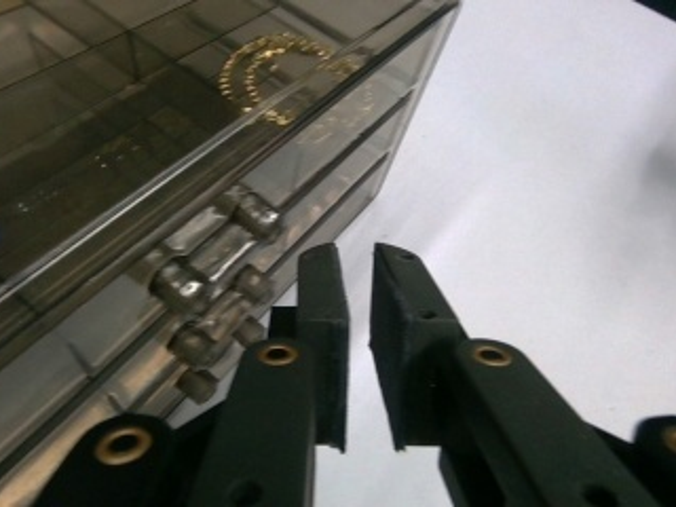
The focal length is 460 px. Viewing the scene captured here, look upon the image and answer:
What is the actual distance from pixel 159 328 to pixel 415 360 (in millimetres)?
69

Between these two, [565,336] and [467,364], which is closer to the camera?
[467,364]

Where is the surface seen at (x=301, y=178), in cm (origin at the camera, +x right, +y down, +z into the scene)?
(-1.1, -2.2, 13.6)

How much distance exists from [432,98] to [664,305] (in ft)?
0.577

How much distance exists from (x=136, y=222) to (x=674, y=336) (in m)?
0.263

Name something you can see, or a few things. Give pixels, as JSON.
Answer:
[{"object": "coiled gold chain", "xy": [275, 70]}]

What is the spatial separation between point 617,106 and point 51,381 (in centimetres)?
37.9

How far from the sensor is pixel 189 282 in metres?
0.097

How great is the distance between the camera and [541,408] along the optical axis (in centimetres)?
6.1

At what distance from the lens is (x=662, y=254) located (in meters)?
0.268

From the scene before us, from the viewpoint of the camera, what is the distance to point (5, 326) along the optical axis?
7.3cm

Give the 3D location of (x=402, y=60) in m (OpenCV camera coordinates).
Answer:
(0.020, -0.062, 0.148)

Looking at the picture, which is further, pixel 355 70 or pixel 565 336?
pixel 565 336

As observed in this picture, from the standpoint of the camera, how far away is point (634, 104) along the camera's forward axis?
13.40 inches

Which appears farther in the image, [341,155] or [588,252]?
[588,252]

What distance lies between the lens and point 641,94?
0.350m

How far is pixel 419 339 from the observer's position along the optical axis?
79 mm

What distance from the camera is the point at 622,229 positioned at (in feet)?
0.892
